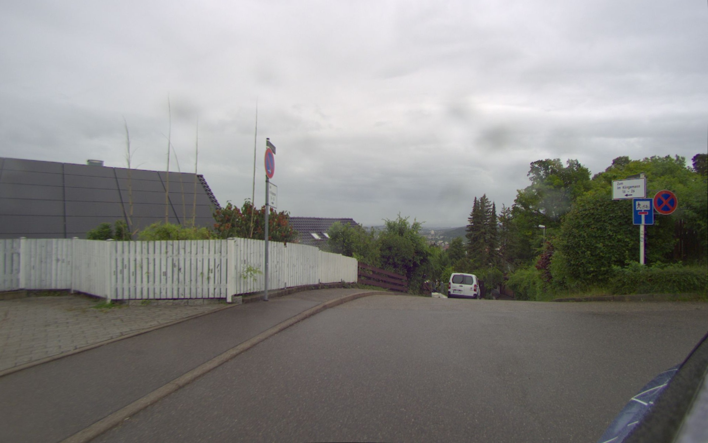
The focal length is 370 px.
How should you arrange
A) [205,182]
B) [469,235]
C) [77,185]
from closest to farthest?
1. [77,185]
2. [205,182]
3. [469,235]

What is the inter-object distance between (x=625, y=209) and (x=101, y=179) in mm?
17893

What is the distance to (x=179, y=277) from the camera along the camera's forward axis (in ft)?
21.1

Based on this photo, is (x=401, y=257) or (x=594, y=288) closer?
(x=594, y=288)

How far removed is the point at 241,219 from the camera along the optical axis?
9.42m

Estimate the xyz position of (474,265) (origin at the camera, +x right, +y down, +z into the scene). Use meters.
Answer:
(23.03, 8.61, 67.17)

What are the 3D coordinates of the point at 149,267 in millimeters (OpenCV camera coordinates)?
(-3496, 838, 6421)

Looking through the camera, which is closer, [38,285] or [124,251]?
[124,251]

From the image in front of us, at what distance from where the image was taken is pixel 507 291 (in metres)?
59.2

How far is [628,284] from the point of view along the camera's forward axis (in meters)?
8.86

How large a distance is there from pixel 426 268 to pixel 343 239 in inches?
483

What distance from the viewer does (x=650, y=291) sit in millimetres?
8517

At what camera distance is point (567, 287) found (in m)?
12.5

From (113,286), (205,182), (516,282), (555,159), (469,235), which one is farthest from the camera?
(555,159)

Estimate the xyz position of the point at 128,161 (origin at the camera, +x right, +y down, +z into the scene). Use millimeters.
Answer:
(-4052, -985, 6726)

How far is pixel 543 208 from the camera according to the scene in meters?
72.6

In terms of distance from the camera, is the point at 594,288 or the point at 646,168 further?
the point at 646,168

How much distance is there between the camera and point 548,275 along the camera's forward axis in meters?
14.7

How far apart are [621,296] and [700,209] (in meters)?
2.73

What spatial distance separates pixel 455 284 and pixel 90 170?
19669 millimetres

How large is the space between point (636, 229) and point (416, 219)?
1358cm

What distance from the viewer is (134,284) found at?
6.41 metres

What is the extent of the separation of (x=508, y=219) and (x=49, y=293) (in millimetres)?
70875
